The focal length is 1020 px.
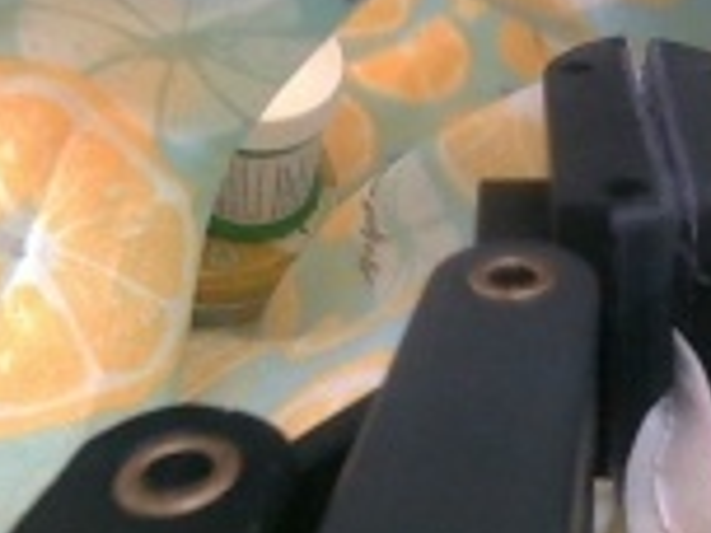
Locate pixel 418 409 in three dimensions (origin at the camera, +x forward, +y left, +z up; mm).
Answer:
(69, -4, -9)

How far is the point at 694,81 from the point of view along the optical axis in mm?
110

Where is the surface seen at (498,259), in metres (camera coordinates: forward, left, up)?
(0.085, -0.012, 0.001)

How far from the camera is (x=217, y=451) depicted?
0.069m

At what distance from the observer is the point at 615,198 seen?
8.7 cm

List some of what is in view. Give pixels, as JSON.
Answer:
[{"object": "yellow-green label", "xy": [268, 194]}]

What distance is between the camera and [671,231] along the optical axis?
85 mm

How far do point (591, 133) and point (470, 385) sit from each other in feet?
0.124

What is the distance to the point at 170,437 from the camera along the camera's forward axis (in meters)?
0.070

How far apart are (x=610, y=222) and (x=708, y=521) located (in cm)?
2.7

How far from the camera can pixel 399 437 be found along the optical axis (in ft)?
0.217

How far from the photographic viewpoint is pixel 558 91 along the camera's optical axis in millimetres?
110

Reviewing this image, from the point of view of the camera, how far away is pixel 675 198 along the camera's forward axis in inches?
3.43
